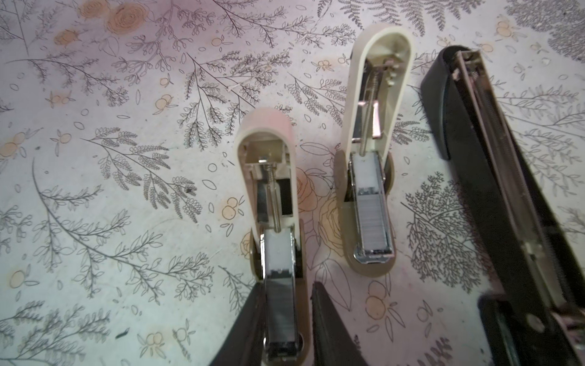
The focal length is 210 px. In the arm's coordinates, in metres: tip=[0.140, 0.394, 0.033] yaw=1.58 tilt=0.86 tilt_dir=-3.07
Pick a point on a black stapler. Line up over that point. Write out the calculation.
Black stapler: pixel (506, 200)
Spot straight below the gripper: (286, 295)
Gap right in the picture ≈ 0.108 m
Gap up in the picture ≈ 0.038 m
Picture right, in the arm's axes = (cos(yaw), sin(yaw)) = (cos(1.58), sin(1.58)) = (-0.009, 1.000)
Picture up, in the arm's axes = (-sin(yaw), cos(yaw)) = (-1.000, -0.009)
Move = gap right × picture right + gap up × picture up = 0.108 × (-0.009, 1.000) + 0.038 × (-1.000, -0.009) = (-0.039, 0.108) m
Goal = tip + move = (0.140, 0.394) + (-0.039, 0.108) = (0.101, 0.502) m
Distance to move = √((-0.039)² + 0.108²) = 0.115 m
Lined up already (within 0.02 m)? 0.115 ≥ 0.02, so no
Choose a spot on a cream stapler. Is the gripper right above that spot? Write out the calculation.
Cream stapler: pixel (382, 54)
Spot straight below the gripper: (286, 295)
Gap right in the picture ≈ 0.043 m
Gap up in the picture ≈ 0.087 m
Picture right, in the arm's axes = (cos(yaw), sin(yaw)) = (cos(1.58), sin(1.58)) = (-0.009, 1.000)
Picture up, in the arm's axes = (-sin(yaw), cos(yaw)) = (-1.000, -0.009)
Move = gap right × picture right + gap up × picture up = 0.043 × (-0.009, 1.000) + 0.087 × (-1.000, -0.009) = (-0.087, 0.042) m
Goal = tip + move = (0.140, 0.394) + (-0.087, 0.042) = (0.053, 0.436) m
Distance to move = √((-0.087)² + 0.042²) = 0.097 m
Lined up (within 0.02 m)? 0.097 ≥ 0.02, so no
